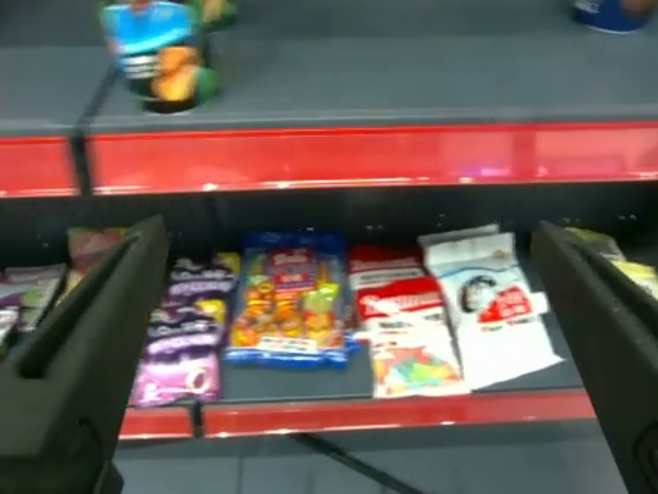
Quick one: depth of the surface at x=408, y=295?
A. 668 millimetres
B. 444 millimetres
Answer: A
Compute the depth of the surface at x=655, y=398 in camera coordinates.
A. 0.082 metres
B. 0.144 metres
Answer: A
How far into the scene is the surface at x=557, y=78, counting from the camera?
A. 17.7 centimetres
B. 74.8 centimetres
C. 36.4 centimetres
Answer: C
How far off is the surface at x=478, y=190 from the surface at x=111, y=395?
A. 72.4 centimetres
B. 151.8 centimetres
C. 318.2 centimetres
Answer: A
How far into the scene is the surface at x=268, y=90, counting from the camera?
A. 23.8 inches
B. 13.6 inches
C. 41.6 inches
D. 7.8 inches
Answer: B
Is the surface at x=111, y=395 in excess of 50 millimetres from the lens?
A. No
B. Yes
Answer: B
